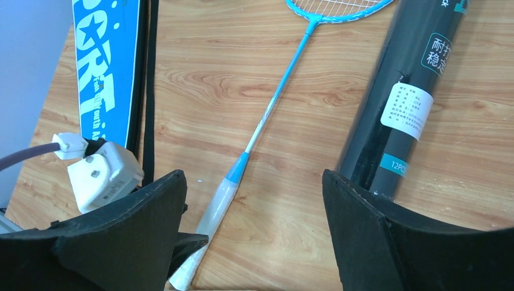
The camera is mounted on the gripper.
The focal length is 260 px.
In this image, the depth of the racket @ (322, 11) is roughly 14.3 inches.
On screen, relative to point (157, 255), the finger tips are higher.
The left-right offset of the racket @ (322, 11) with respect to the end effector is 3.9 inches to the right.
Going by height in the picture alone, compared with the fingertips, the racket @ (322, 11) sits higher.
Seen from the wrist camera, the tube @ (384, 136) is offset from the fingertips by 5.0 inches to the right.
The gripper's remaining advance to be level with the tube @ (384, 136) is 3.1 inches.
